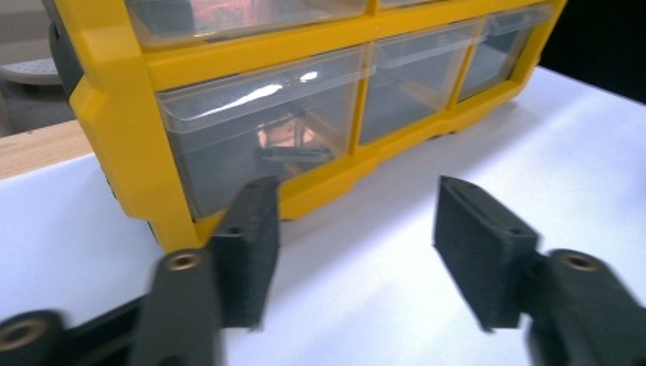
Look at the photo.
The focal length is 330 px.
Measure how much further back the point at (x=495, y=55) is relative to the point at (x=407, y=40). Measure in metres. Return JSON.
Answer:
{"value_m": 0.116}
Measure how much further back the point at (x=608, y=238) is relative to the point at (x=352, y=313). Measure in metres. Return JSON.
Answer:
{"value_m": 0.053}
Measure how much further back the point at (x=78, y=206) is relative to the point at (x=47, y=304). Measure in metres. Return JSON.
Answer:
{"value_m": 0.049}
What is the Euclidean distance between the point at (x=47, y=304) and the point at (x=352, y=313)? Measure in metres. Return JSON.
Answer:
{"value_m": 0.161}
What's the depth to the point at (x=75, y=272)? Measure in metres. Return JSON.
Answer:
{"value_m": 0.187}
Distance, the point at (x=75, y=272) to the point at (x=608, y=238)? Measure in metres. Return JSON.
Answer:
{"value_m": 0.348}
